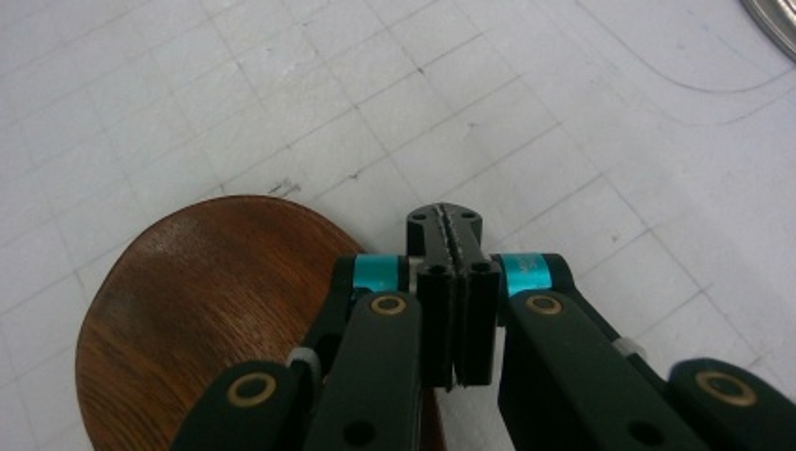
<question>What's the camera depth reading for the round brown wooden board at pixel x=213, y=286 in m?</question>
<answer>0.105</answer>
